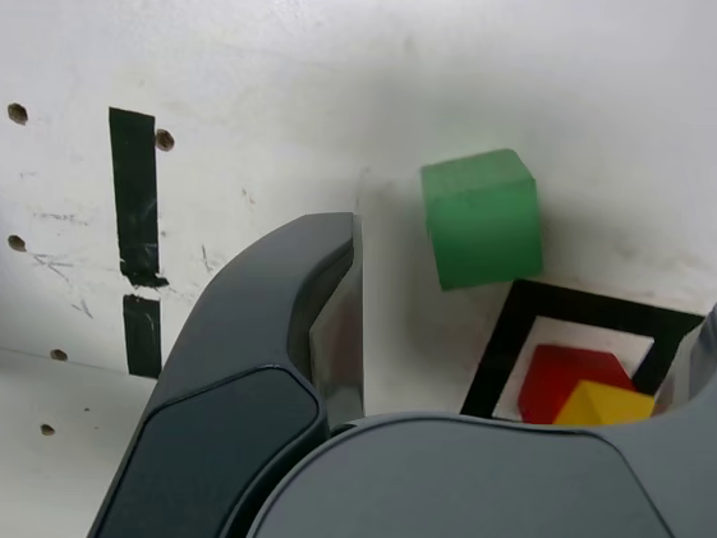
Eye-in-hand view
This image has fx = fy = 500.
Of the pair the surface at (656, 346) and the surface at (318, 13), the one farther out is the surface at (656, 346).
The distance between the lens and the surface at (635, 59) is 0.187 m.
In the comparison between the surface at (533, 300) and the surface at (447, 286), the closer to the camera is the surface at (447, 286).
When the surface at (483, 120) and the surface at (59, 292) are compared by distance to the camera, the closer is the surface at (483, 120).
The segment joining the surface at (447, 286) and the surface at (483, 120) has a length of 0.068 m.
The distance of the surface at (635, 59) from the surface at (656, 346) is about 0.141 m.
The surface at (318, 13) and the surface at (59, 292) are 0.190 m apart.
